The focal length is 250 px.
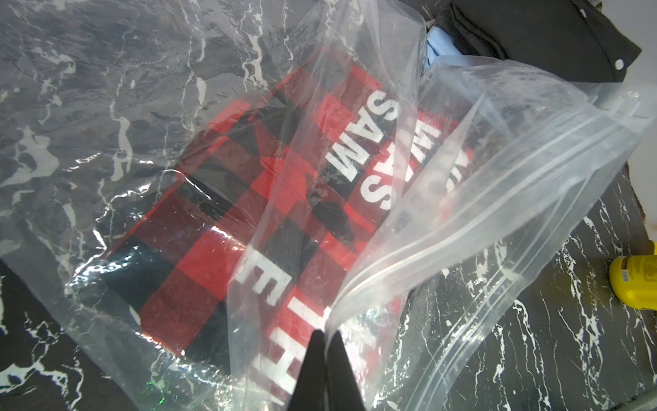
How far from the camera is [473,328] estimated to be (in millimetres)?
282

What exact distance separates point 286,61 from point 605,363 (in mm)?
566

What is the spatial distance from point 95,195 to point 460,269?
36.0cm

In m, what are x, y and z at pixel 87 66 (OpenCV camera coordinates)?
(-0.201, -0.109, 0.206)

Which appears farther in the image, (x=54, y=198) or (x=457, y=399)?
(x=457, y=399)

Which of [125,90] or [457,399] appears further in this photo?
[457,399]

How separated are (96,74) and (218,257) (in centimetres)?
17.6

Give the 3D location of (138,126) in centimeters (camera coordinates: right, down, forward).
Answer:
(-16.1, -6.2, 20.9)

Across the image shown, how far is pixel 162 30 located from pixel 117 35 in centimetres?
3.7

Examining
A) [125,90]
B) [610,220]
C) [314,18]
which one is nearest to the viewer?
[125,90]

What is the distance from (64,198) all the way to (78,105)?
2.84 inches

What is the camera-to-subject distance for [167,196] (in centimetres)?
20.4

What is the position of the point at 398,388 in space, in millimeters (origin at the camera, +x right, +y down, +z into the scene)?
(66, 163, 238)

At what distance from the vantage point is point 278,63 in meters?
0.267

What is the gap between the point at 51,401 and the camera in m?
0.160

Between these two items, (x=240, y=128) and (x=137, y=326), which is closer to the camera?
(x=137, y=326)

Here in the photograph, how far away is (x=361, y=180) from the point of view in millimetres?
255

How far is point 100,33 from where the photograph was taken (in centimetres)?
21.4

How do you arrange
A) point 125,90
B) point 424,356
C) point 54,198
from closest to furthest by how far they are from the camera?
point 54,198, point 125,90, point 424,356

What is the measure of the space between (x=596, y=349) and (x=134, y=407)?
1.783 ft

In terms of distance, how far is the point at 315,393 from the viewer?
2.60 inches

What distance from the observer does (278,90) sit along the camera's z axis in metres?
0.260

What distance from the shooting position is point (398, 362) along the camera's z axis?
0.243m
